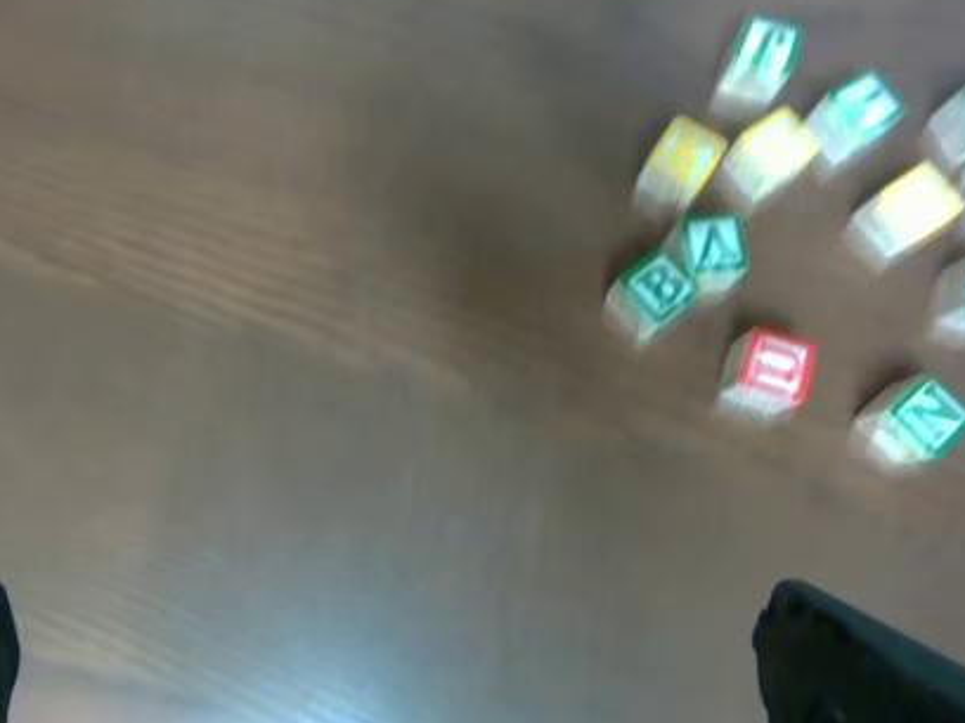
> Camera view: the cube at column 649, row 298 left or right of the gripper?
Right.
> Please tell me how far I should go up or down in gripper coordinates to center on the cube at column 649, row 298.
67 millimetres down.
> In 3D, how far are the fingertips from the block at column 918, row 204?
401 millimetres.
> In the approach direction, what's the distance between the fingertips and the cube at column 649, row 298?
277 millimetres.
